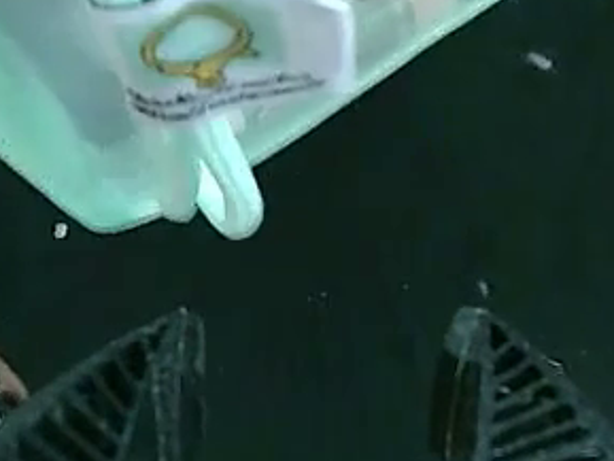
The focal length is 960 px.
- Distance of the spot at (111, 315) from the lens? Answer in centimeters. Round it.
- 27 centimeters
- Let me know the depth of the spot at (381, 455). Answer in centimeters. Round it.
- 26 centimeters
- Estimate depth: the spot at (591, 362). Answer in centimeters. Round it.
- 26 centimeters
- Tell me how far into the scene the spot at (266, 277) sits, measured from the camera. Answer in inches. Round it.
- 10 inches
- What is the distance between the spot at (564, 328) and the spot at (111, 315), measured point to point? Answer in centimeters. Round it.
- 12 centimeters
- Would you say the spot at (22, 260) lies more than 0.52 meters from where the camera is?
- no
